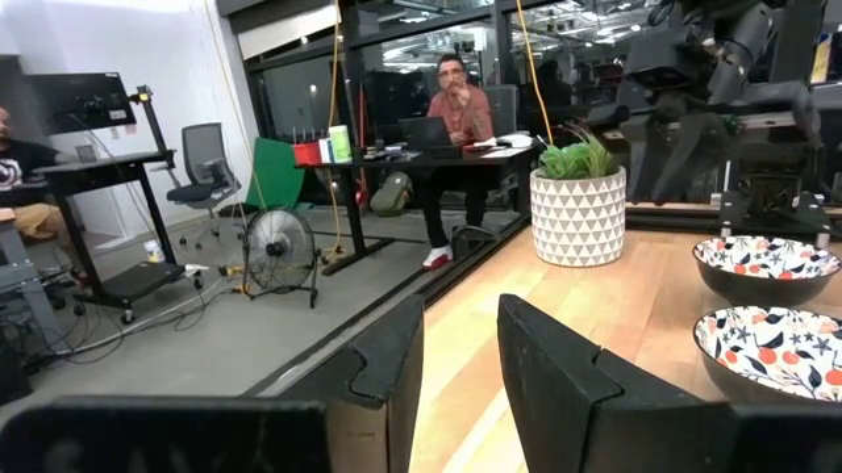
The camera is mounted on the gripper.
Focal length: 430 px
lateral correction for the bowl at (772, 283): Right
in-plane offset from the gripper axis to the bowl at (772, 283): Right: 0.313 m and down: 0.115 m
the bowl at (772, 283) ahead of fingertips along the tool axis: 0.260 m
